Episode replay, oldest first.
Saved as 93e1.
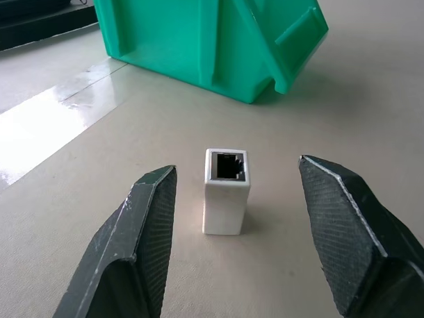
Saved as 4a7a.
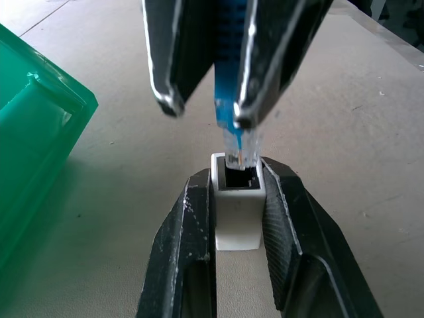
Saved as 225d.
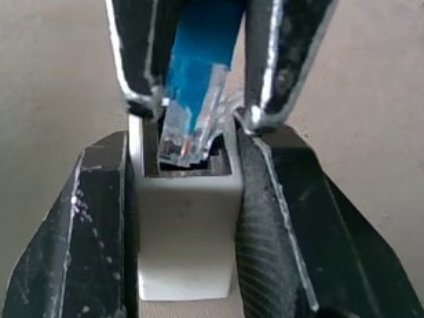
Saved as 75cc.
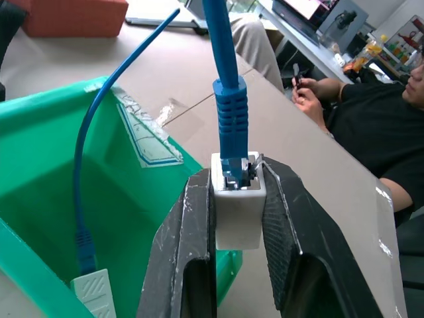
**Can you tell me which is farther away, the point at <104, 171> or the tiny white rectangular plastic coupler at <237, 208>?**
the point at <104, 171>

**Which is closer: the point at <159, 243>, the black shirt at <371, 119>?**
the point at <159, 243>

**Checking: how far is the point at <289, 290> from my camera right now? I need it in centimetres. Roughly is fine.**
6cm

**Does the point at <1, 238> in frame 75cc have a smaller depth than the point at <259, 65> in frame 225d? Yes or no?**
no

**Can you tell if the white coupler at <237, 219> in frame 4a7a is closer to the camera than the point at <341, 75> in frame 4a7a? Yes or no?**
yes

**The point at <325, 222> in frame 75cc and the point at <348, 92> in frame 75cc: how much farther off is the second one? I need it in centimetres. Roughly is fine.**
88cm

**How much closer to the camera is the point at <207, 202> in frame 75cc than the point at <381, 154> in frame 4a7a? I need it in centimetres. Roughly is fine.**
7cm

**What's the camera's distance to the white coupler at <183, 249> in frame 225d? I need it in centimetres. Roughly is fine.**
10cm

